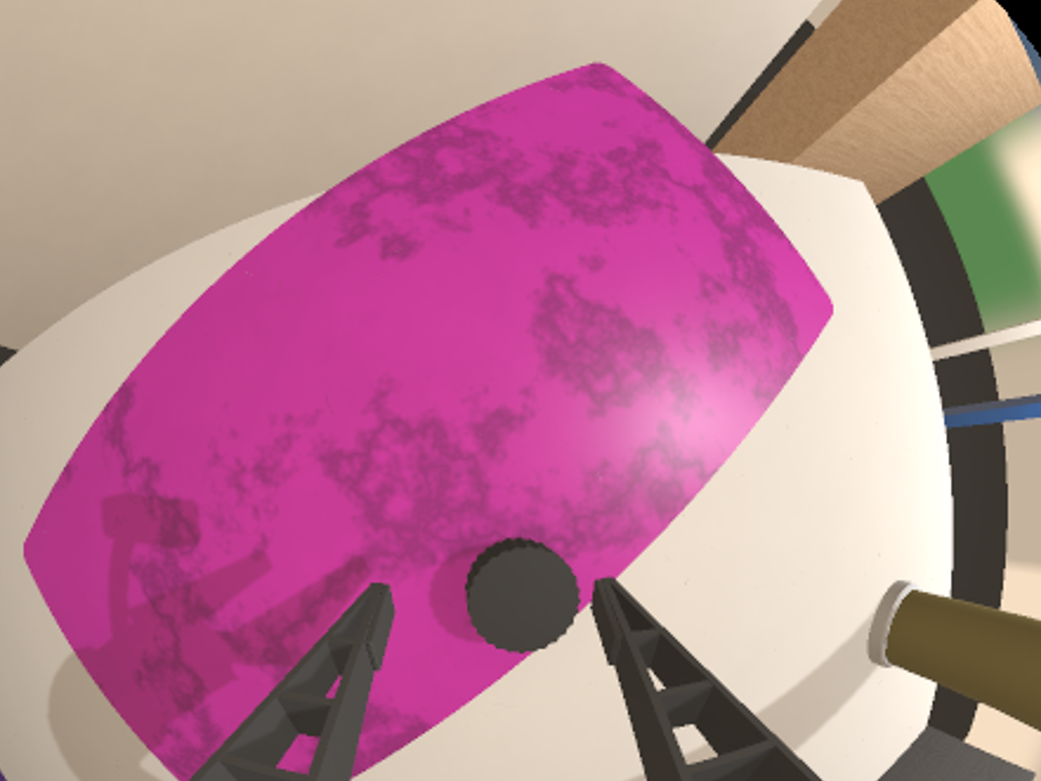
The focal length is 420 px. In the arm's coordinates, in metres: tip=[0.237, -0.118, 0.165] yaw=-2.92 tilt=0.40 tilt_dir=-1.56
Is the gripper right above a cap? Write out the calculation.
Cap: at (520, 595)
Spot straight below the gripper: (471, 532)
Gap right in the image ~ 0.022 m
Gap up in the image ~ -0.030 m
Image right, in the arm's axes = (cos(yaw), sin(yaw)) = (cos(-2.92), sin(-2.92)) = (-0.976, -0.220)
Image up, in the arm's axes = (-sin(yaw), cos(yaw)) = (0.220, -0.976)
Move = gap right * image right + gap up * image up = 0.022 * (-0.976, -0.220) + (-0.030) * (0.220, -0.976) = (-0.028, 0.024) m
Goal = tip + move = (0.237, -0.118) + (-0.028, 0.024) = (0.209, -0.094) m
Distance to move = sqrt((-0.028)**2 + 0.024**2) = 0.037 m
Lined up (within 0.02 m)? 0.037 >= 0.02, so no
